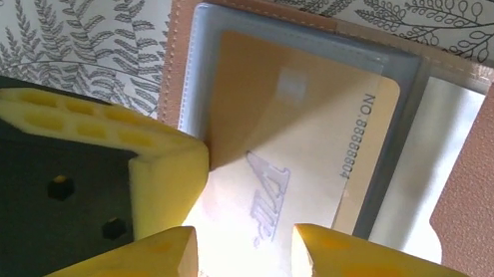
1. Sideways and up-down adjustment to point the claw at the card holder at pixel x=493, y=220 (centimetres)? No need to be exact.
6 cm to the right / 0 cm up
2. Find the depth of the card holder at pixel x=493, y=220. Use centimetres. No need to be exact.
9 cm
